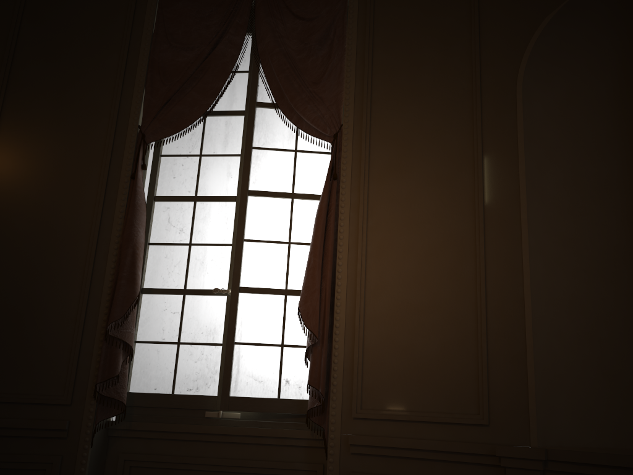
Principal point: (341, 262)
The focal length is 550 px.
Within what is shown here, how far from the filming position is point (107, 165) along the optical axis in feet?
11.0

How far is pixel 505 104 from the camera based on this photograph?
2.90 metres

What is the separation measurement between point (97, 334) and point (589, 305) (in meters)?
2.67

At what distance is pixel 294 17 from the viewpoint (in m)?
3.64

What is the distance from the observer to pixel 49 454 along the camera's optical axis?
2.95m

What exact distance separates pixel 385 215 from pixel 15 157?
223 centimetres

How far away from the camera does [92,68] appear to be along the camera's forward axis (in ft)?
11.5

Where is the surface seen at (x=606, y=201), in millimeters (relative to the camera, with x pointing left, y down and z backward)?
(-1387, -323, -2876)

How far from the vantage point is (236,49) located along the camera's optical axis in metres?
3.62

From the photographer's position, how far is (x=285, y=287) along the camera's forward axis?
10.9 feet

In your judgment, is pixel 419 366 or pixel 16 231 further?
pixel 16 231

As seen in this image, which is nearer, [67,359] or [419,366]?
[419,366]

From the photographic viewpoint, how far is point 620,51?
2.95m

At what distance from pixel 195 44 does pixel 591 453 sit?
3275 millimetres

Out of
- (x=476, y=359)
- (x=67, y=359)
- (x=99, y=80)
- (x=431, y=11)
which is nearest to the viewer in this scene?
(x=476, y=359)

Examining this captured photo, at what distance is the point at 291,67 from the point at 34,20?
5.45 feet

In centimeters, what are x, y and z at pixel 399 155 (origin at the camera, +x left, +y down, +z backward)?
(-33, -61, -314)

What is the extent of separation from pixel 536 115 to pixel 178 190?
2247 mm

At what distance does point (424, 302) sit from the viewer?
9.38 ft

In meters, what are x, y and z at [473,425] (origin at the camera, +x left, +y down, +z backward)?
(-0.62, 0.77, -2.59)

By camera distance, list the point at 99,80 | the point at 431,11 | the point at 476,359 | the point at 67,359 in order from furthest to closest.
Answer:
1. the point at 99,80
2. the point at 431,11
3. the point at 67,359
4. the point at 476,359

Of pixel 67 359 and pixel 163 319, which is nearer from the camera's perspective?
pixel 67 359

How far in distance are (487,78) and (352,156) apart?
0.86 meters
